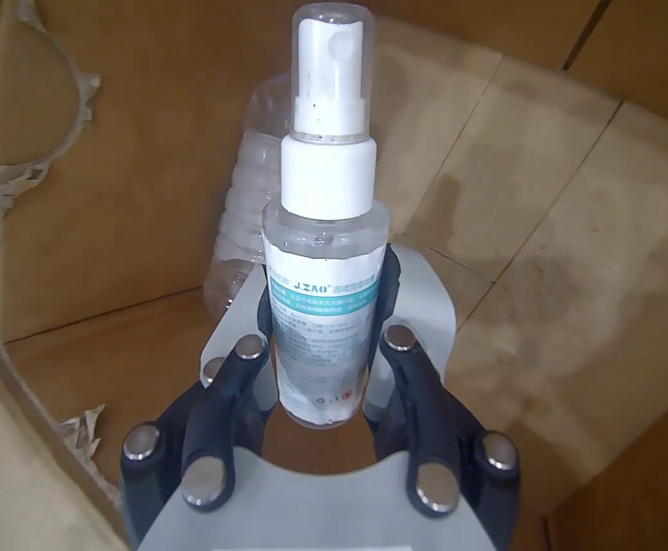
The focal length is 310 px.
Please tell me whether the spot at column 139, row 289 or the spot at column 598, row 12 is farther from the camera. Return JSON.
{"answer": "spot at column 139, row 289"}
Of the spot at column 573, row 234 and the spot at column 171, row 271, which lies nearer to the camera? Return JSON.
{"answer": "spot at column 573, row 234"}
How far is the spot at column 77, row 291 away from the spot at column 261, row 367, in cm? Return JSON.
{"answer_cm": 13}
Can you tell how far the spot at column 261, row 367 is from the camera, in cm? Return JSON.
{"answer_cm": 8}
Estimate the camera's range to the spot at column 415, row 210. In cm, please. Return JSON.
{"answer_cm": 18}
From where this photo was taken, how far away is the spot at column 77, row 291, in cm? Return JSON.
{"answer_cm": 15}
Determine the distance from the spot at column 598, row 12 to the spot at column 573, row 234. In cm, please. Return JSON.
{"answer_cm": 10}
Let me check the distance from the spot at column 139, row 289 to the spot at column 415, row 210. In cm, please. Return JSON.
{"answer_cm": 17}
